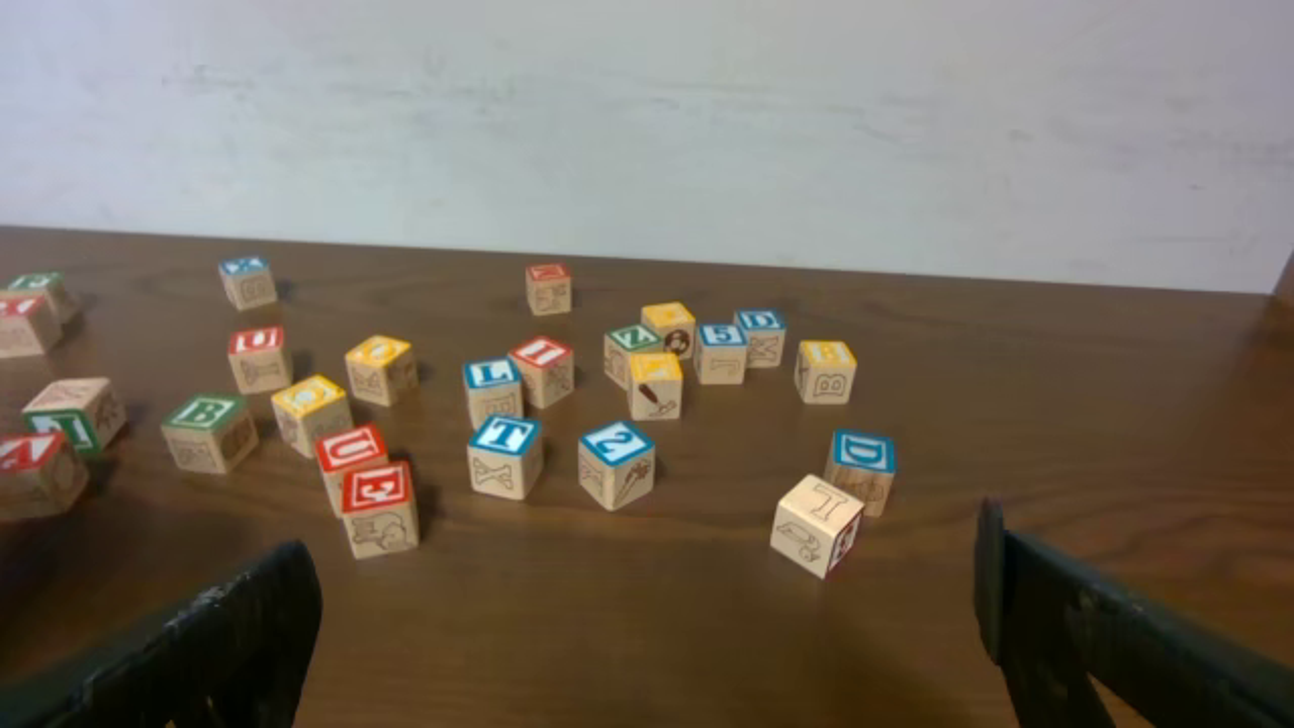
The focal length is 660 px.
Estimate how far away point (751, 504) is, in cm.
34.6
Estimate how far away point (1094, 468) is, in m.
0.383
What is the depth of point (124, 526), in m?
0.316
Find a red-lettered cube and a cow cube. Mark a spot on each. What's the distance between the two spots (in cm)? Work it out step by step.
Red-lettered cube: pixel (352, 451), depth ≈ 32.4 cm
Cow cube: pixel (77, 407), depth ≈ 34.7 cm
Offset in the image plane ≈ 16.0 cm
Depth offset = 34.7 - 32.4 = 2.3 cm
Total distance = √(offset in the image plane² + depth offset²) = √(16.0² + 2.3²) = 16.2 cm
